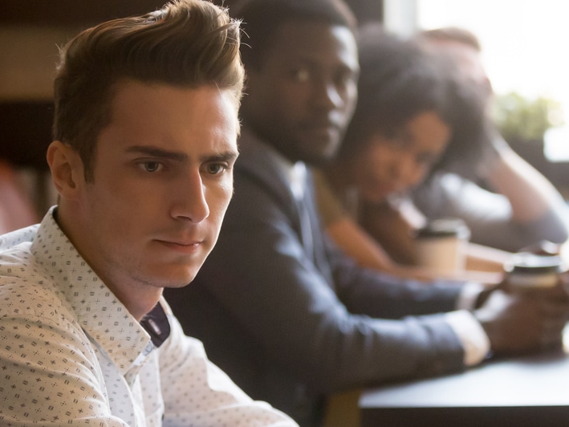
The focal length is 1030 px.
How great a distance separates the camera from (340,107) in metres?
2.10

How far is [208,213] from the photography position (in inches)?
42.9

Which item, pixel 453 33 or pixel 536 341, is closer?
pixel 536 341

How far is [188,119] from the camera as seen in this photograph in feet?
3.54

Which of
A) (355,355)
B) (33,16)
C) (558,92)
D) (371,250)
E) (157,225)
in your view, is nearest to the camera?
(157,225)

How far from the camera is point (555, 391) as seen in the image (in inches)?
64.5

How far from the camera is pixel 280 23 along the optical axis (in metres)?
2.09

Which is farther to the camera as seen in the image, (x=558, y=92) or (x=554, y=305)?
(x=558, y=92)

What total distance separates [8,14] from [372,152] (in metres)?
1.14

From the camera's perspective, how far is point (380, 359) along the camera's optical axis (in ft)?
5.82

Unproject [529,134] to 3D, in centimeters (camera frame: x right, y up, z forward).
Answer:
(87, 28, 365)

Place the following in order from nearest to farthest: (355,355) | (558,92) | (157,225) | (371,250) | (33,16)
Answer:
(157,225) < (355,355) < (371,250) < (33,16) < (558,92)

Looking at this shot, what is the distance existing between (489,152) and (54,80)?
6.50 feet

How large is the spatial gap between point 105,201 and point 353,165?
5.21 ft

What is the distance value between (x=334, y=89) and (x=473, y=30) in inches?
74.9

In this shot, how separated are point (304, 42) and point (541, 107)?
1.75 meters

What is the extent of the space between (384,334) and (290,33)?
2.14ft

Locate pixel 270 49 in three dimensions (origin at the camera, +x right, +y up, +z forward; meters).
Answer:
(-0.03, 0.33, 2.08)

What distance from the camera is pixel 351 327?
181 centimetres

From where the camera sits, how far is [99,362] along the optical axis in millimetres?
1123

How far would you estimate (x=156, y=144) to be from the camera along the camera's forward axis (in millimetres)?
1067

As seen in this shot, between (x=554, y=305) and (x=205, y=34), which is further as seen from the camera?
(x=554, y=305)

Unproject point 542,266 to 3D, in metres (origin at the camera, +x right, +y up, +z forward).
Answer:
(0.49, -0.10, 1.94)
